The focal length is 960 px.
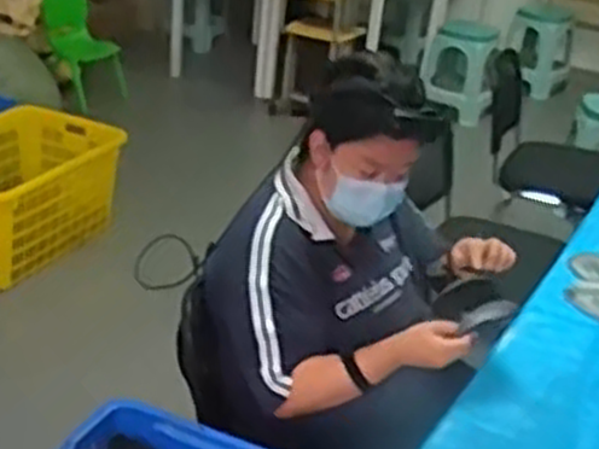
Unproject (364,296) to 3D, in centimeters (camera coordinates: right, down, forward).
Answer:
(11.6, 13.1, 175.1)

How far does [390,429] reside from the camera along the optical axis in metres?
1.665

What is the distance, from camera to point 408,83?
1679 mm

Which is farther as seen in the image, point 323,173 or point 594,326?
point 594,326

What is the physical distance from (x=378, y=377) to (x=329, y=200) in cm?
31.6

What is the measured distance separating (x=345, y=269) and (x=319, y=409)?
262 millimetres

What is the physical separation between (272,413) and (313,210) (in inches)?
14.64

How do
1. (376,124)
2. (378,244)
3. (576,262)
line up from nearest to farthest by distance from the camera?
(376,124)
(378,244)
(576,262)

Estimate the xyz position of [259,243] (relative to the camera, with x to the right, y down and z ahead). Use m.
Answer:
(-0.071, 0.033, 1.657)

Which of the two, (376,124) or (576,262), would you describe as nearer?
(376,124)

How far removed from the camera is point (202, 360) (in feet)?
5.970

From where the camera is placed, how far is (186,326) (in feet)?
6.071

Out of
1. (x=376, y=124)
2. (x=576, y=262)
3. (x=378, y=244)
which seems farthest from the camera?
(x=576, y=262)

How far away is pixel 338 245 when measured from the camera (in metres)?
1.773

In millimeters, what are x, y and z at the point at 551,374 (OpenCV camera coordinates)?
(433, 261, 1694)

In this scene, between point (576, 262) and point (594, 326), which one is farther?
point (576, 262)

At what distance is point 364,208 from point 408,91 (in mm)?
214

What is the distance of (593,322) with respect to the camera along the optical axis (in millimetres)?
1909

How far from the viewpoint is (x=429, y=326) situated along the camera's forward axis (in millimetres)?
1580

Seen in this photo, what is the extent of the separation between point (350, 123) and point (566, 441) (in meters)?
0.623

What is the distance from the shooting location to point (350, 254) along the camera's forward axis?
70.59 inches

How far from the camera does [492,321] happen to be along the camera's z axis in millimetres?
1598

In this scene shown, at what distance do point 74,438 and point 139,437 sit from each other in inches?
3.82
